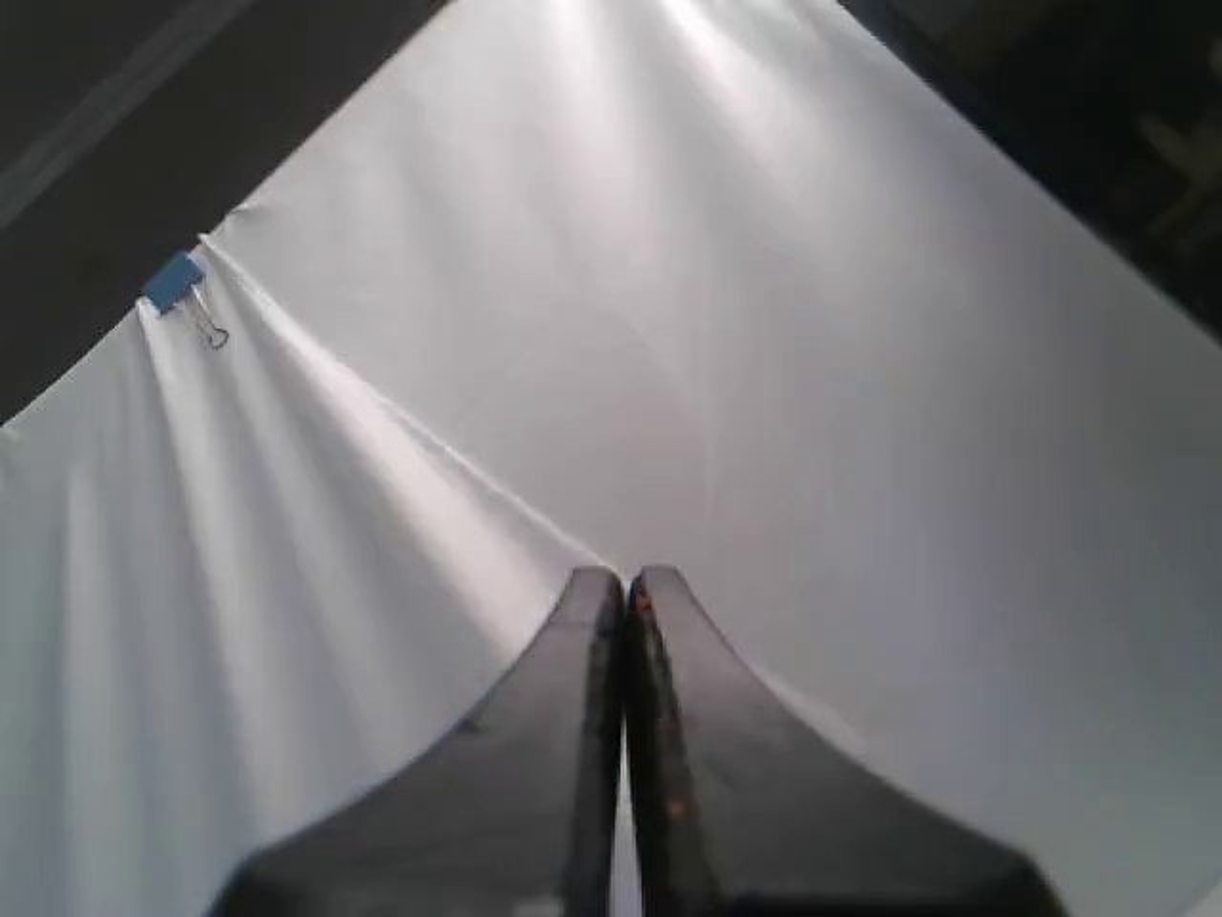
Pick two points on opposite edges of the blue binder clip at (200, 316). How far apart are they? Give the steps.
Actual size ~ 8.8 cm
Endpoints: (161, 270), (224, 344)
Size in pixels = sqrt((224 - 161)**2 + (344 - 270)**2) = 97 px
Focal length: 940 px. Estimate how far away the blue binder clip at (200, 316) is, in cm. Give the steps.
Depth = focal length * actual size / size in pixels = 940 * 8.8 / 97 = 85.3 cm
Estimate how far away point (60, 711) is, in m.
0.826
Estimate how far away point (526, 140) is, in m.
0.779
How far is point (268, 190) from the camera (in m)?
0.815
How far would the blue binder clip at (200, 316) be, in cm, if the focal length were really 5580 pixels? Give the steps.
Depth = focal length * actual size / size in pixels = 5580 * 8.8 / 97 = 506.2 cm
